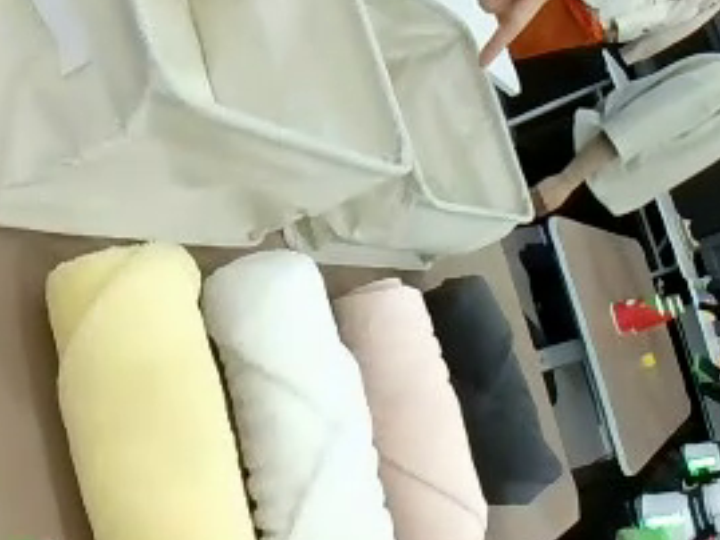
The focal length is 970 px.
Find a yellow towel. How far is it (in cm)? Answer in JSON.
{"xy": [143, 386], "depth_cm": 44.2}
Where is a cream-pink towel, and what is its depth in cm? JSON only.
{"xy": [432, 493], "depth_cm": 68.9}
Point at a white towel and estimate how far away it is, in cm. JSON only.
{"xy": [303, 418], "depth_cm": 55.2}
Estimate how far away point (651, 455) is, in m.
2.29
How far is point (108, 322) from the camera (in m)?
0.45
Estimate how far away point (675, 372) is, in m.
2.80
